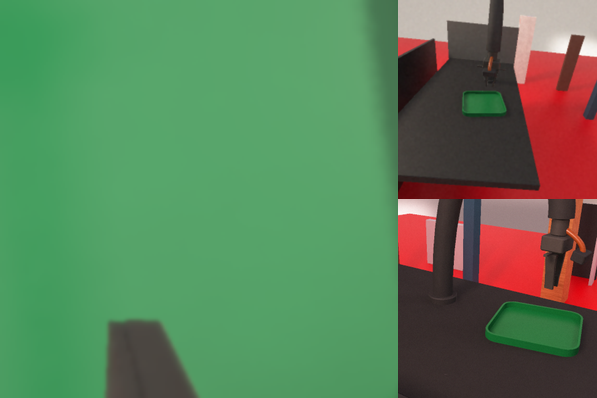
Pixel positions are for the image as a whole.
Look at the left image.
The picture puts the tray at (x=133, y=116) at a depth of 8.1 inches.
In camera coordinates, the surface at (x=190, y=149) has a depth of 8.4 inches.
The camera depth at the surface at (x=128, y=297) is 8.9 inches.
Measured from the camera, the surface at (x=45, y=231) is 8.3 inches away.
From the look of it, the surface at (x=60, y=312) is 8.8 inches from the camera.
